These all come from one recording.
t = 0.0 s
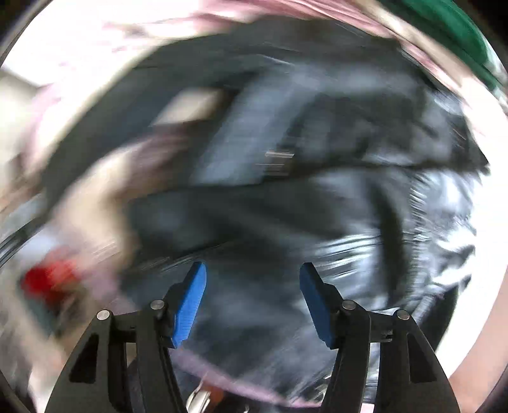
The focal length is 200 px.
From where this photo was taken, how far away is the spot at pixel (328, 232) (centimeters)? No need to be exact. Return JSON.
{"answer_cm": 15}
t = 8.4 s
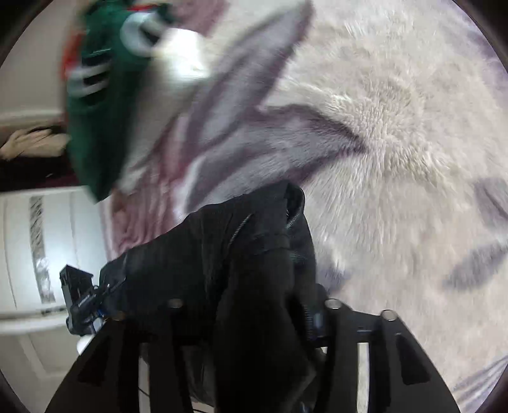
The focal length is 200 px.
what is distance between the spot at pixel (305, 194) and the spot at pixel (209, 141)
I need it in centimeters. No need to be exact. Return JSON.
{"answer_cm": 12}
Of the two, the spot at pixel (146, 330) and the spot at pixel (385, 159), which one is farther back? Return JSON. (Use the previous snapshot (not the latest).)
{"answer": "spot at pixel (385, 159)"}
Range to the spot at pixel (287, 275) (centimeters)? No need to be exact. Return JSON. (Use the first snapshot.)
{"answer_cm": 15}
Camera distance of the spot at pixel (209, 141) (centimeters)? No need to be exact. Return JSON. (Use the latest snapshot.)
{"answer_cm": 20}
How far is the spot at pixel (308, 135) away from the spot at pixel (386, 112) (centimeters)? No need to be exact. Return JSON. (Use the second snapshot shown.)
{"answer_cm": 6}
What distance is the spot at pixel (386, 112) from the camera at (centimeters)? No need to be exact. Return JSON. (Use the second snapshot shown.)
{"answer_cm": 9}
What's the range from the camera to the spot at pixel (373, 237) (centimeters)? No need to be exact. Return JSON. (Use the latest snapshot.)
{"answer_cm": 11}
